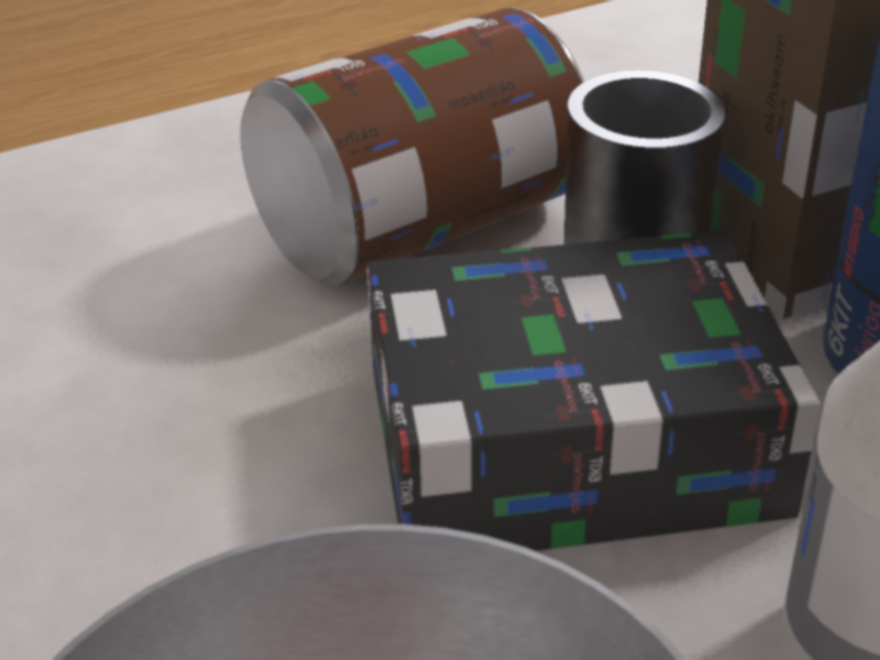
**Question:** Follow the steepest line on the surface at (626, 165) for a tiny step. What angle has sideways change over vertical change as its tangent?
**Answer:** approximately 0 deg

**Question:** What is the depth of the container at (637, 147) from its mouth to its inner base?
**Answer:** approximately 2.4 inches

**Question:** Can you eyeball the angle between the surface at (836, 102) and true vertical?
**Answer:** approximately 0 deg

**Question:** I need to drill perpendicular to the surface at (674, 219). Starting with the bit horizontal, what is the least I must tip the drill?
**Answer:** approximately 0 deg

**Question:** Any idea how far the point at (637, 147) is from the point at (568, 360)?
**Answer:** approximately 3.6 inches

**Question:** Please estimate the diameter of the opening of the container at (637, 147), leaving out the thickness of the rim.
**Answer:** approximately 1.7 inches

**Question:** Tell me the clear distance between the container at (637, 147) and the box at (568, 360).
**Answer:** approximately 0.7 inches

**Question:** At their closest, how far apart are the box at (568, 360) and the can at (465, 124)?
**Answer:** approximately 1.1 inches

